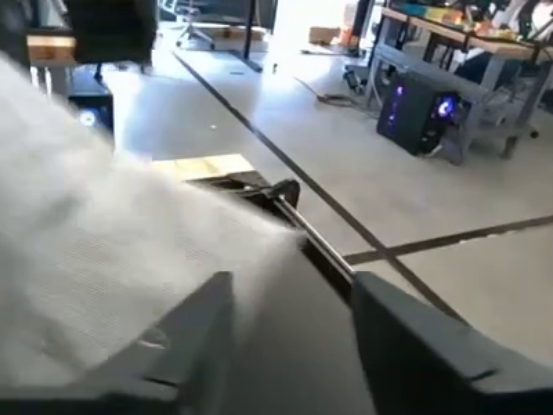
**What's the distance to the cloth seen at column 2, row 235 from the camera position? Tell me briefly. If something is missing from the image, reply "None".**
14 cm, roughly.

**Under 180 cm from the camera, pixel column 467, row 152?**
No

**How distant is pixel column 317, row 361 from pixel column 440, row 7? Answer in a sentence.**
They're about 382 cm apart.

